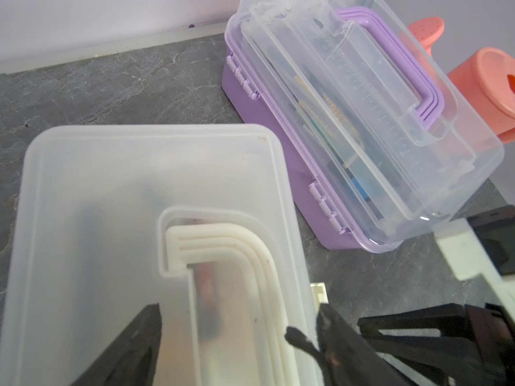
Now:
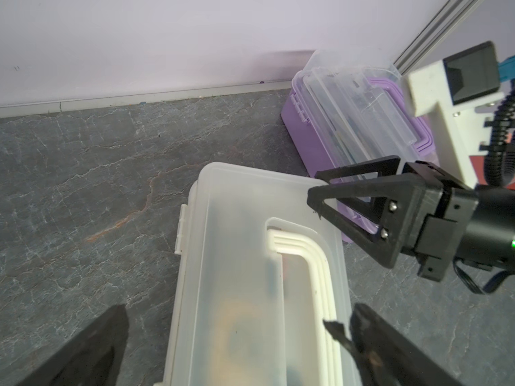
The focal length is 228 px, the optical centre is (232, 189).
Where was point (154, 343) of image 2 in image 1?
out of view
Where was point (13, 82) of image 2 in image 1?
out of view
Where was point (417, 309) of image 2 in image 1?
[404, 303]
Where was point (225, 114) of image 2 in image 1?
[134, 78]
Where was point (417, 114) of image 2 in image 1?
moved
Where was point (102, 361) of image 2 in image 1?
on the gripper
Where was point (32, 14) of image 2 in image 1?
out of view
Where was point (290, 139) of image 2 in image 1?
[233, 103]
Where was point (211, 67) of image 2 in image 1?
[101, 7]
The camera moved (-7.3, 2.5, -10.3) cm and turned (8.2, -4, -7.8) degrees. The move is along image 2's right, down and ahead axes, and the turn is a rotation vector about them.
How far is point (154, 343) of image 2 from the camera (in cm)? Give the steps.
Same point in image 1: out of view, so can't triangulate
Depth ≈ 25.5 cm
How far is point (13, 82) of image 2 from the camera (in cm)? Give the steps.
Same point in image 1: out of view, so can't triangulate
Depth ≈ 32.2 cm
